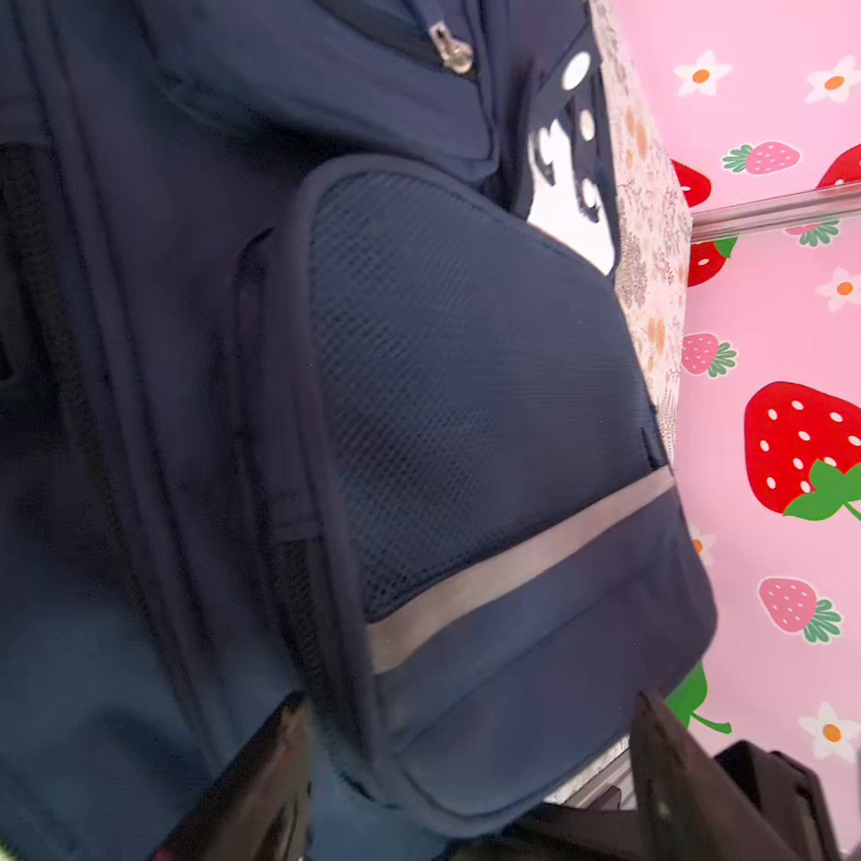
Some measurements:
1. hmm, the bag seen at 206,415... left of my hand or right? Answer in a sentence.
To center on the bag seen at 206,415, the arm must translate left.
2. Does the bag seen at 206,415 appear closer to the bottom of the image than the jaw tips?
No.
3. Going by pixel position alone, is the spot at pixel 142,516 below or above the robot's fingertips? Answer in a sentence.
The spot at pixel 142,516 appears above the robot's fingertips in the photo.
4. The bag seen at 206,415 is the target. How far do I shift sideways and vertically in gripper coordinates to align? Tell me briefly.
Move the gripper 52mm left and 43mm up.
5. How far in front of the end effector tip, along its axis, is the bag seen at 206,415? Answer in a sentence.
The approach-axis offset between the TCP and the bag seen at 206,415 is 32mm.
